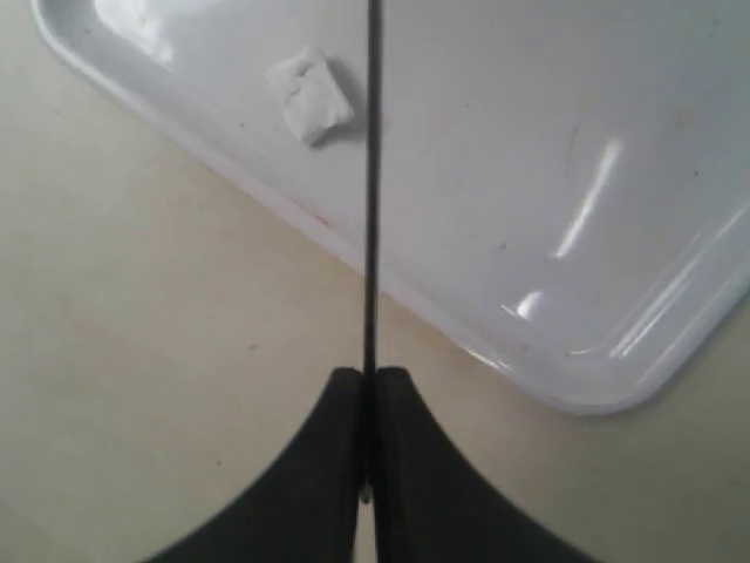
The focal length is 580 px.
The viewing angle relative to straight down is 12 degrees.
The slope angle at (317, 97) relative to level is 17 degrees.
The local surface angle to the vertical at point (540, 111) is 89 degrees.
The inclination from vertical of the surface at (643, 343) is 67 degrees.
